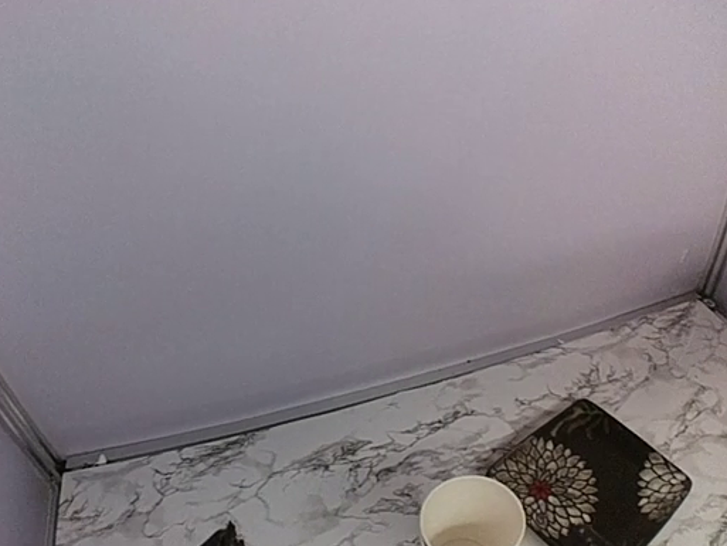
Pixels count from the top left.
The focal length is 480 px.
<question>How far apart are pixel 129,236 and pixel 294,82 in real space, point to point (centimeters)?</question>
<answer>23.1 cm</answer>
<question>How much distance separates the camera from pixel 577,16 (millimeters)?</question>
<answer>468 mm</answer>
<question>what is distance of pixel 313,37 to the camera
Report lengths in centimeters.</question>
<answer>42.2 cm</answer>
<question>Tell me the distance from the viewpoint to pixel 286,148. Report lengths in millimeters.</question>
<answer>472 mm</answer>
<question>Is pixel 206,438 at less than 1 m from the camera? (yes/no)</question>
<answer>yes</answer>
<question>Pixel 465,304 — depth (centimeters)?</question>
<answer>63.8 cm</answer>
